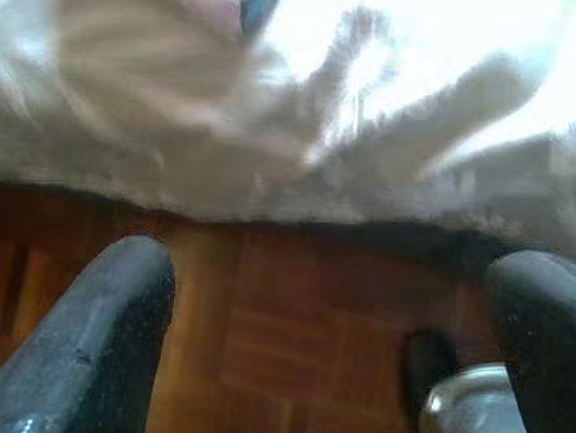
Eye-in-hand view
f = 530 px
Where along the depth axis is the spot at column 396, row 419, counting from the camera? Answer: It's 664 mm away.
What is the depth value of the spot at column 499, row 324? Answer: I'd estimate 96 mm.
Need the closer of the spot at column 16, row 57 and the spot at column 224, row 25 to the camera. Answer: The spot at column 224, row 25 sits closer.
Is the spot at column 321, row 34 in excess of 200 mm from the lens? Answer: yes
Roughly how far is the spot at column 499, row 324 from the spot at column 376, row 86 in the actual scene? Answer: Approximately 192 mm.
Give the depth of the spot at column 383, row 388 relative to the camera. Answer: Close to 671 mm.
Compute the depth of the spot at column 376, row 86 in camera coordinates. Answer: It's roughly 268 mm from the lens.
